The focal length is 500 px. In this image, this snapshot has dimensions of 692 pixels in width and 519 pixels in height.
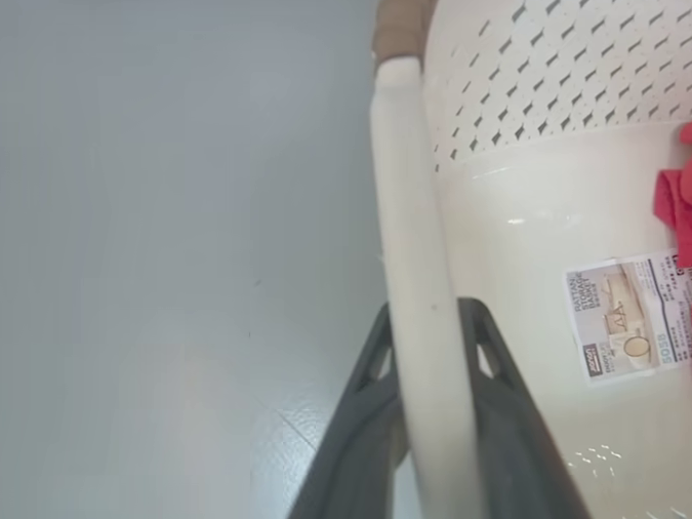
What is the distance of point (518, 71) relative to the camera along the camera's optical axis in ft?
0.60

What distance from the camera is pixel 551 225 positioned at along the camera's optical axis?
230 millimetres

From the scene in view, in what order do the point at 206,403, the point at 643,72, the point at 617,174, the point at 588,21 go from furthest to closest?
1. the point at 206,403
2. the point at 617,174
3. the point at 643,72
4. the point at 588,21

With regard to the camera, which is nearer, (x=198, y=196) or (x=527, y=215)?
(x=527, y=215)

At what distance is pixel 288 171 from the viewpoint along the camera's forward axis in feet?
1.05

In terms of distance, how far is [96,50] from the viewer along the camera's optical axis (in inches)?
12.96

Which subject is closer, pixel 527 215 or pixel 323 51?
pixel 527 215

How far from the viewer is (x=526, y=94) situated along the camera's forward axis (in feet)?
0.65

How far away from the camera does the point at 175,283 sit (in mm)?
322

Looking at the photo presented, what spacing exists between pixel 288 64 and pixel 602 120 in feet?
0.65

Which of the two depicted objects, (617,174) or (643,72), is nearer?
(643,72)

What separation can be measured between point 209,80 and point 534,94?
0.691 feet

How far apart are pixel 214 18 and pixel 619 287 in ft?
0.95

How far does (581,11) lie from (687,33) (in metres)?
0.06

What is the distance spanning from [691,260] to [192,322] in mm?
279

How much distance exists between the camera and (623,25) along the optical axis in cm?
17.1

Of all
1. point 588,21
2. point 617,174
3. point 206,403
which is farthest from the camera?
point 206,403

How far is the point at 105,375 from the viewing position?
0.32m

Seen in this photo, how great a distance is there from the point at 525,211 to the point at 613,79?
71 millimetres

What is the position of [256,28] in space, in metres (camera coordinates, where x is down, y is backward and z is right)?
(-0.147, -0.325, -0.056)

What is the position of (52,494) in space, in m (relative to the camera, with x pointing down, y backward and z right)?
(0.133, -0.316, -0.164)

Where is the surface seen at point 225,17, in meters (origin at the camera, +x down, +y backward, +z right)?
(-0.153, -0.326, -0.076)

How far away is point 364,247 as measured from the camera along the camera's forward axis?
0.32m
